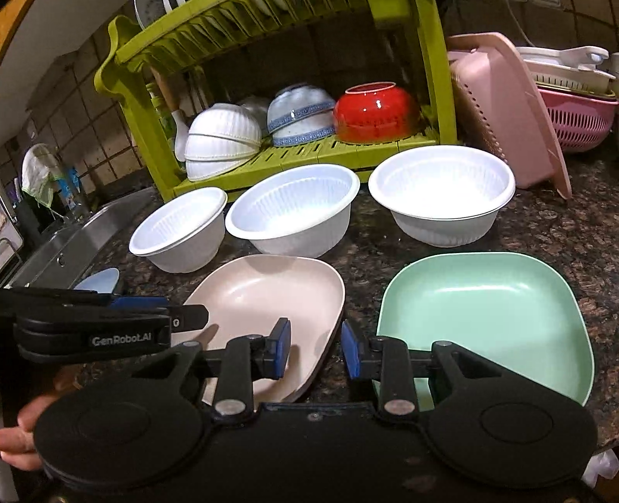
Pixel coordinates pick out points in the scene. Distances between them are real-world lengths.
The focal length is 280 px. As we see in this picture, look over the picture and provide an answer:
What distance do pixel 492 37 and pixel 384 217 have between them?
0.220 m

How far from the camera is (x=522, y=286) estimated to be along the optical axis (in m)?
0.166

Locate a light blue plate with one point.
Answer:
[101, 279]

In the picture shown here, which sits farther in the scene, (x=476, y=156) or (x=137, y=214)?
(x=137, y=214)

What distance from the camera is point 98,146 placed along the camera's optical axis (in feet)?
2.318

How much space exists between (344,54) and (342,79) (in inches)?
2.09

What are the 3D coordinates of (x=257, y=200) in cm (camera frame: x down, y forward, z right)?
(-5.7, 29.6, -6.3)

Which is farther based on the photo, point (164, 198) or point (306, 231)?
point (164, 198)

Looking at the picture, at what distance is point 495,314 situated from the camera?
16.5 cm

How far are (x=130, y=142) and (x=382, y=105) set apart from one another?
2.477 ft

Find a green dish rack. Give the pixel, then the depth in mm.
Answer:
(310, 155), 350 mm

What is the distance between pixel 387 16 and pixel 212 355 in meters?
0.333

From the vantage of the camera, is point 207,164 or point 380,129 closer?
point 380,129

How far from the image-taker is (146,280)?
1.060 feet

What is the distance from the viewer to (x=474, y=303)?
6.91 inches

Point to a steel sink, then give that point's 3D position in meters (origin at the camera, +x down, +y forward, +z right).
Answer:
(70,248), at (-0.018, 0.664, -0.777)

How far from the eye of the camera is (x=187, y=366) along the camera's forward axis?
0.231ft

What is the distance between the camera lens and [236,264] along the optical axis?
0.830ft

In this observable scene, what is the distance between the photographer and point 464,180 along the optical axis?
24.2cm

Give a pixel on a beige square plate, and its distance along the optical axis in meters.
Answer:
[267, 294], 0.239 meters

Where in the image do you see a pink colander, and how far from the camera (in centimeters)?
(499, 116), 22.0 centimeters

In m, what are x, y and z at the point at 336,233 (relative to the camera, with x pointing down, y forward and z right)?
(-0.018, 0.241, 0.017)

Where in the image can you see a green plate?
(488, 313)
